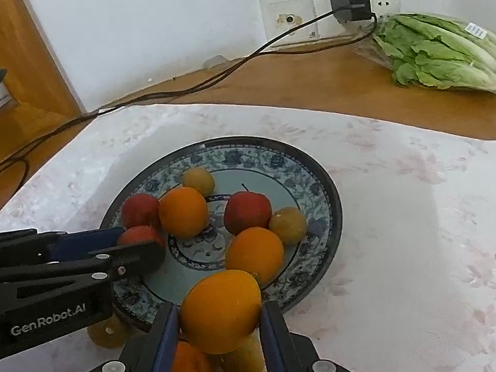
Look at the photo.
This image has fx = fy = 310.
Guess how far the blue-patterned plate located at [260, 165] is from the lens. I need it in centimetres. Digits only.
24.5
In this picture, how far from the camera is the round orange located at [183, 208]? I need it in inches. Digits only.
7.9
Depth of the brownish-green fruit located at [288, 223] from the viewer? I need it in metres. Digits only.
0.180
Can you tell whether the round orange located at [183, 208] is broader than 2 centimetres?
yes
